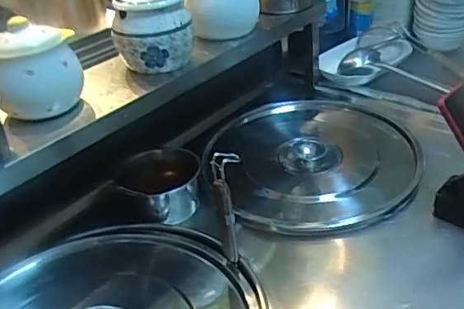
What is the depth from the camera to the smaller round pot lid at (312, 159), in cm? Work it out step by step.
Edge pixels: (202, 164), (424, 164)
Real size parallel to the image plane ~ 39.3 cm
Size in the image = 424 - 202 = 222 px
Focal length ~ 500 px
Distance from the camera = focal length * real size / size in the image = 500 * 39.3 / 222 = 88.5 cm
